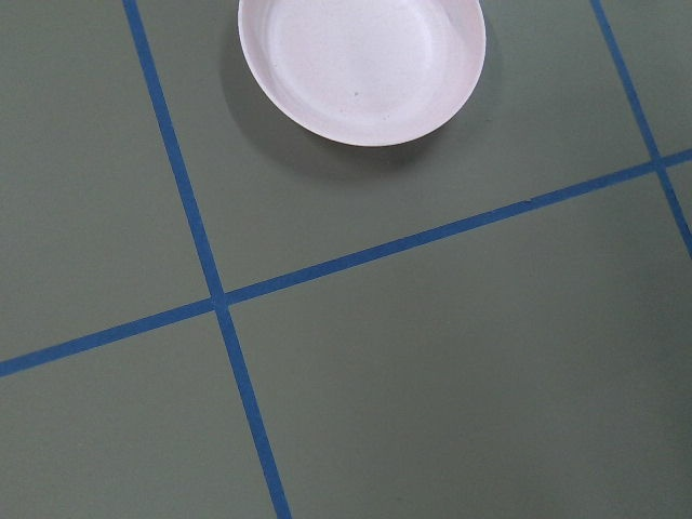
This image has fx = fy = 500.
What's the depth of the spot at (473, 168) in this frame? Tell me briefly. Approximately 16.8 in.
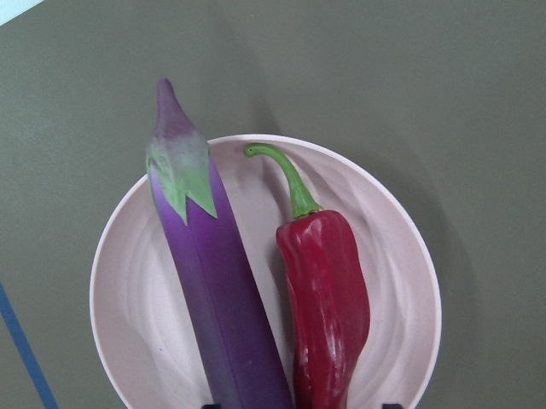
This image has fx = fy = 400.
What's the depth of the spot at (530, 372) in this frame? Tell me briefly. Approximately 9.4 in.
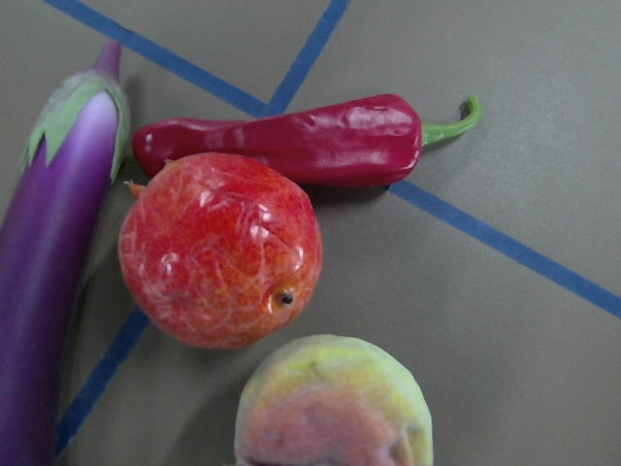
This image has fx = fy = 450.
What's the depth of the spot at (31, 185) in this frame? Tell me briefly. Approximately 7.4 in.
